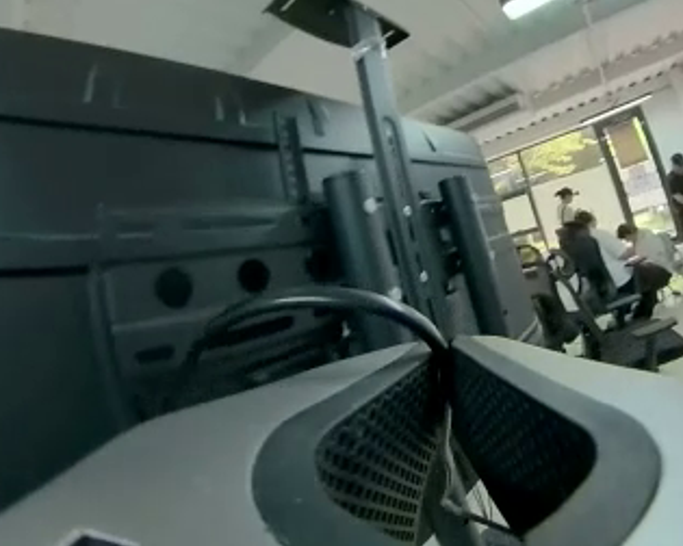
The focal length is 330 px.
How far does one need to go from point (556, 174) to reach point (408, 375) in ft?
15.875

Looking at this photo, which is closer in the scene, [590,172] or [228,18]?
[228,18]

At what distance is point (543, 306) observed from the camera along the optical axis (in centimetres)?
216.4

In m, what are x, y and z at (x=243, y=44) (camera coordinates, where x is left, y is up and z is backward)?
(0.764, 1.470, -1.933)

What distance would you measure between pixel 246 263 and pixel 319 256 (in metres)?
0.077

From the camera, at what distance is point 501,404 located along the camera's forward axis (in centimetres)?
8.1

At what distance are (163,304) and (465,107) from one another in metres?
4.436

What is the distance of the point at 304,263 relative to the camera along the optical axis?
33.9 centimetres

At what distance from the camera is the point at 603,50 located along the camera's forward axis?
7.791 feet

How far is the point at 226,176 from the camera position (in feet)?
1.287

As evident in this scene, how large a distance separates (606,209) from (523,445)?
15.934ft

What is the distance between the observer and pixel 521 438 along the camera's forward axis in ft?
0.245

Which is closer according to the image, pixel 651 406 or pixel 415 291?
pixel 651 406

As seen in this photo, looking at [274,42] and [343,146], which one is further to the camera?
[274,42]

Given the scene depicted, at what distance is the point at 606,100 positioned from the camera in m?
3.096

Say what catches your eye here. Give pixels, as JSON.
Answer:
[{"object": "thin black cable", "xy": [350, 300]}]

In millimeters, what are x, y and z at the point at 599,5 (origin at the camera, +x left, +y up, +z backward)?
(-2059, 2172, -1522)

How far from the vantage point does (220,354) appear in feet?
0.915
